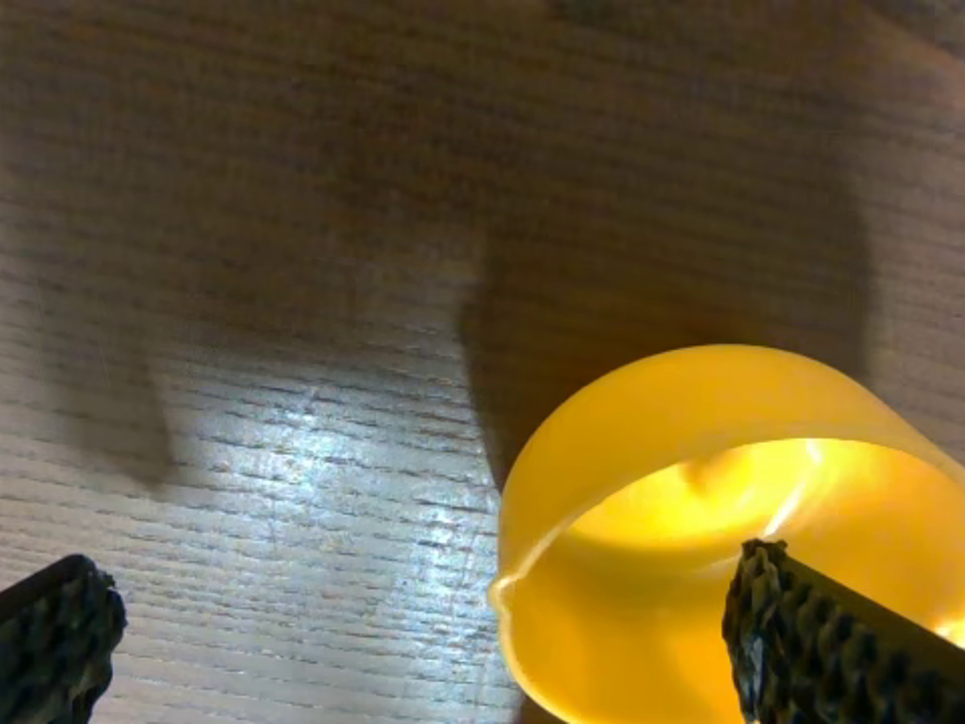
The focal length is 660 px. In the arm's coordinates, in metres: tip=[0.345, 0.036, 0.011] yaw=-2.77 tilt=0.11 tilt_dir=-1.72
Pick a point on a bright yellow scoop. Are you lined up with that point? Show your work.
Bright yellow scoop: at (726, 445)
Where the gripper would land: (413, 512)
Gap right in the picture ≈ 0.034 m
Gap up in the picture ≈ 0.031 m
Picture right, in the arm's axes = (cos(yaw), sin(yaw)) = (cos(-2.77), sin(-2.77)) = (-0.932, -0.363)
Picture up, in the arm's axes = (-sin(yaw), cos(yaw)) = (0.363, -0.932)
Move = gap right × picture right + gap up × picture up = 0.034 × (-0.932, -0.363) + 0.031 × (0.363, -0.932) = (-0.020, -0.041) m
Target = tip + move = (0.345, 0.036) + (-0.020, -0.041) = (0.325, -0.005) m
Distance to move = √((-0.020)² + (-0.041)²) = 0.046 m
Lined up (within 0.02 m)? 0.046 ≥ 0.02, so no
